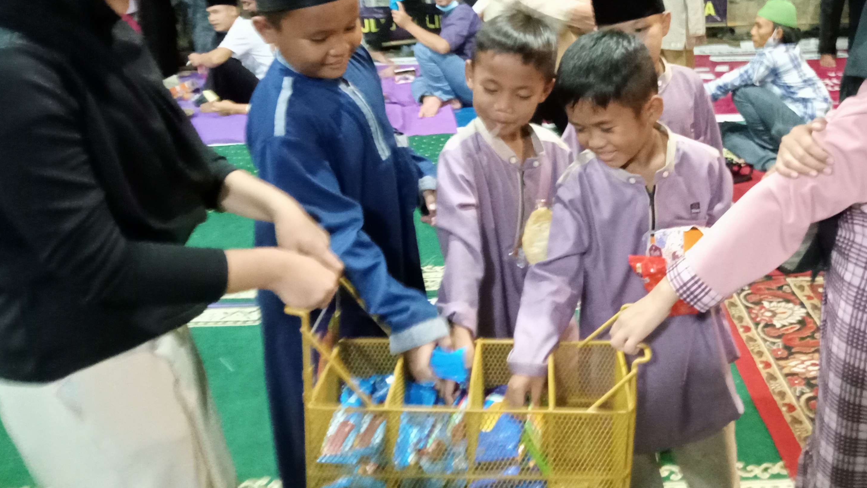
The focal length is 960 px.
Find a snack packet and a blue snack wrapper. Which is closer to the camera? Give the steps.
Snack packet: at (665, 257), depth ≈ 153.0 cm
Blue snack wrapper: at (356, 426), depth ≈ 125.1 cm
Depths: 125.1 < 153.0
Closer to the camera: blue snack wrapper
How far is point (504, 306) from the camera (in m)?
1.814
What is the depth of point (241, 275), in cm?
123.7
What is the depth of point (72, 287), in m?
1.200
